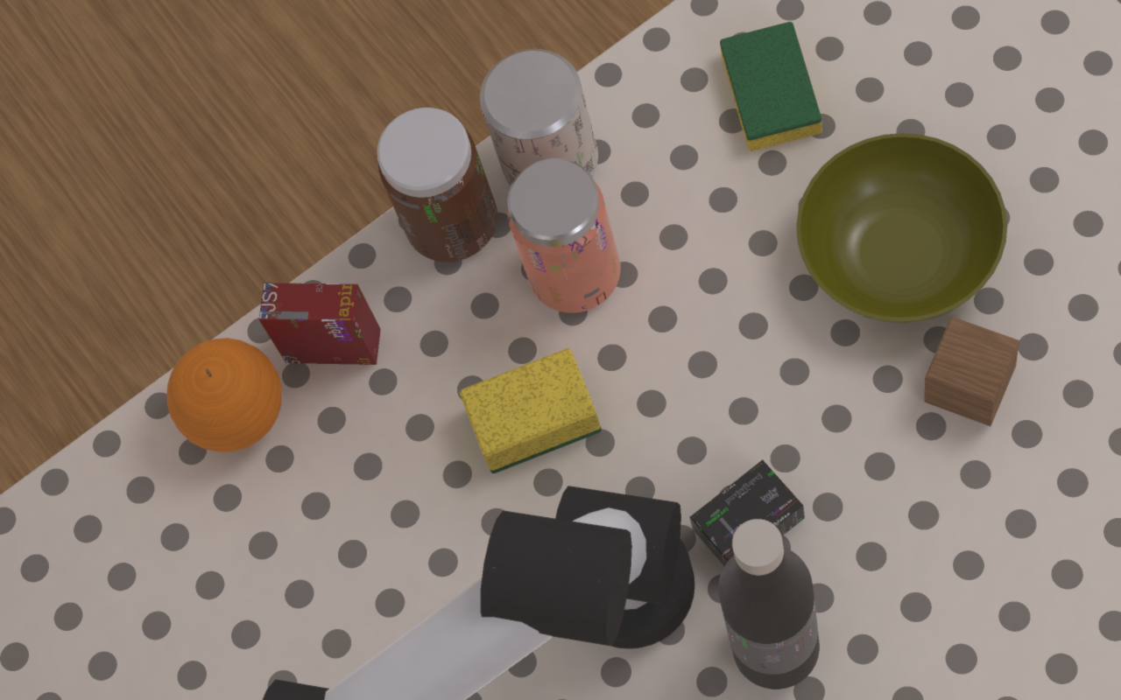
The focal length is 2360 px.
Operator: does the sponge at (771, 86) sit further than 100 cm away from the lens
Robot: yes
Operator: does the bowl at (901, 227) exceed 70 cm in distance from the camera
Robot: yes
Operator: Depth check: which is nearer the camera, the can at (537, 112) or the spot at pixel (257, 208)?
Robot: The can at (537, 112) is closer to the camera.
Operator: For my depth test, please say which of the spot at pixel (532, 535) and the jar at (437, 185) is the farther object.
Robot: Looks like the jar at (437, 185).
